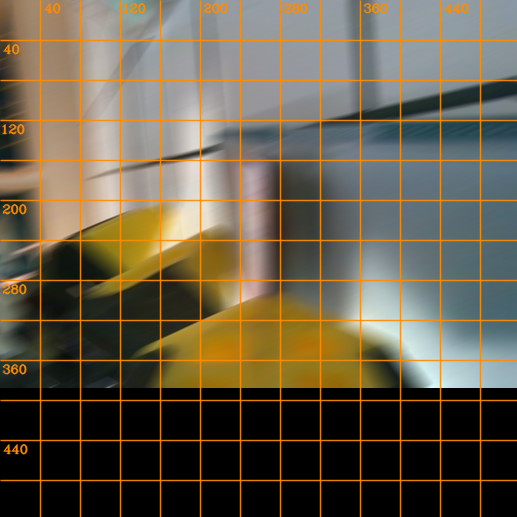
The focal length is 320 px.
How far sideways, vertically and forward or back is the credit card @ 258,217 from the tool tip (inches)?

left 0.1 in / up 0.5 in / forward 1.3 in

